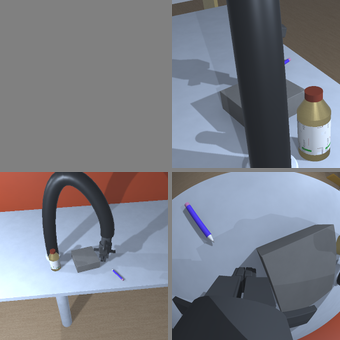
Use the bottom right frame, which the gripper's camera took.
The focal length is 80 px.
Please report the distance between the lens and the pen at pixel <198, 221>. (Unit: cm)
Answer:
About 9.9 cm.
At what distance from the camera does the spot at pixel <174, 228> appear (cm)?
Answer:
About 10.0 cm.
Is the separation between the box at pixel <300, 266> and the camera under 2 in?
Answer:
No.
